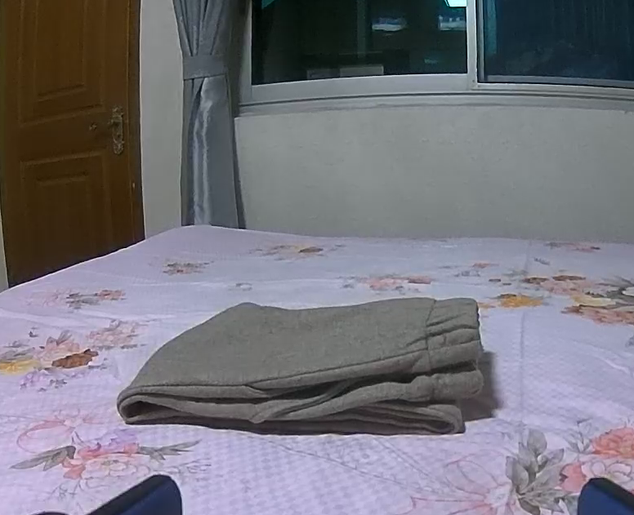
What distance separates the point at x=321, y=420 from the camera?
A: 0.47m
B: 0.31m
A

What distance separates the point at x=1, y=105 from the camera?
A: 4.76m
B: 2.47m
C: 1.29m
B

What distance separates the point at x=458, y=159 from the camera?
A: 5.91m
B: 1.08m
C: 1.90m
D: 3.35m
C

